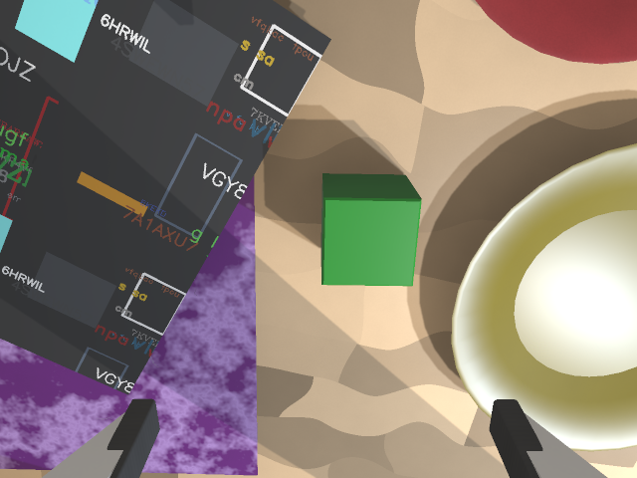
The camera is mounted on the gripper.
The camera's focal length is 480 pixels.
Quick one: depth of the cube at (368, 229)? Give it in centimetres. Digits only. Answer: 21.2
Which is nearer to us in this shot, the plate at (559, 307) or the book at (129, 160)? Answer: book
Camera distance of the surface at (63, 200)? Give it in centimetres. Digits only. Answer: 23.3
